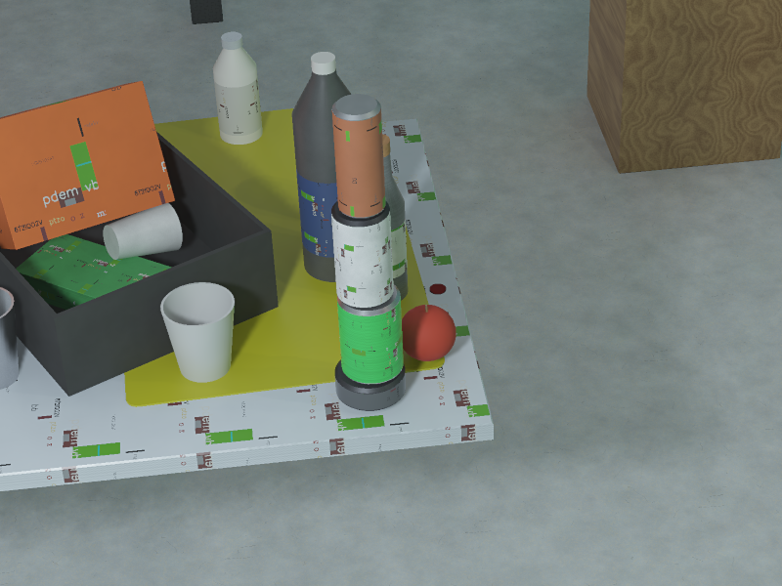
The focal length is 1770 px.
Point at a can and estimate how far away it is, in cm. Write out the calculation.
Position in the image: (363, 258)
Opposite edges: (334, 255), (391, 252)
Size in the image = √((391 − 334)² + (255 − 252)²) = 57 px
True size ≈ 6.4 cm
Distance = focal length × true size / size in the image = 1770 × 6.4 / 57 = 198.7 cm
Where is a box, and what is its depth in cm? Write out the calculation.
Position in the image: (78, 165)
Opposite edges: (54, 102), (88, 226)
Size in the image = √((88 − 54)² + (226 − 102)²) = 129 px
True size ≈ 16.3 cm
Distance = focal length × true size / size in the image = 1770 × 16.3 / 129 = 223.7 cm
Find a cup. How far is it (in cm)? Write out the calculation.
Position in the image: (144, 233)
Opposite edges: (105, 246), (180, 224)
Size in the image = √((180 − 105)² + (246 − 224)²) = 78 px
True size ≈ 10.2 cm
Distance = focal length × true size / size in the image = 1770 × 10.2 / 78 = 231.5 cm
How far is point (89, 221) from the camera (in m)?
2.265
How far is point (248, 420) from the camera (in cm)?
211.1
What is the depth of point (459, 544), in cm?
292.1
